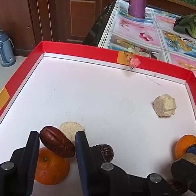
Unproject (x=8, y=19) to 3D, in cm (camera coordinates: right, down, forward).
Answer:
(-79.7, -75.5, 121.0)

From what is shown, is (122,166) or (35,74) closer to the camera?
(122,166)

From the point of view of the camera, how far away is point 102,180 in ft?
0.25

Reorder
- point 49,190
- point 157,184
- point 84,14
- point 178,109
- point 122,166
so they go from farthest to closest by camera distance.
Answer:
point 84,14, point 178,109, point 122,166, point 49,190, point 157,184

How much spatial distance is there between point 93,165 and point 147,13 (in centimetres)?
62.1

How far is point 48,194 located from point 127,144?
3.68 inches

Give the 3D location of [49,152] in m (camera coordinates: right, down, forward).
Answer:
(-0.036, 0.043, 0.117)

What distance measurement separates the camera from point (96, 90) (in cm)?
21.5

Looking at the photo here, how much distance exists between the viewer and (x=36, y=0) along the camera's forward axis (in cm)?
112.5

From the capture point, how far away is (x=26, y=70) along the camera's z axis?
20.7 centimetres

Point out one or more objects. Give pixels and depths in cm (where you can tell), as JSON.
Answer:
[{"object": "long red date", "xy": [56, 142], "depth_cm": 11.4}, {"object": "orange", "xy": [51, 169], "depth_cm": 11.1}, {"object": "round pale biscuit", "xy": [72, 131]}, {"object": "red-rimmed white tray", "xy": [163, 66], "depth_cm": 24.3}, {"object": "dark wrinkled date", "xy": [104, 151]}]

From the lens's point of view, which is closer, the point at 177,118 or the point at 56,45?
the point at 177,118

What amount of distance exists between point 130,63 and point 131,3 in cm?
36.3

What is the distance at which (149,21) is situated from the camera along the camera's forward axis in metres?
0.49

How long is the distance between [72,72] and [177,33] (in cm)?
40.7

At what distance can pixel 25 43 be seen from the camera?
1397mm

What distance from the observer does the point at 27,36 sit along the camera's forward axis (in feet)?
4.42

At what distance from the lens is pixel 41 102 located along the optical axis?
18.9 cm
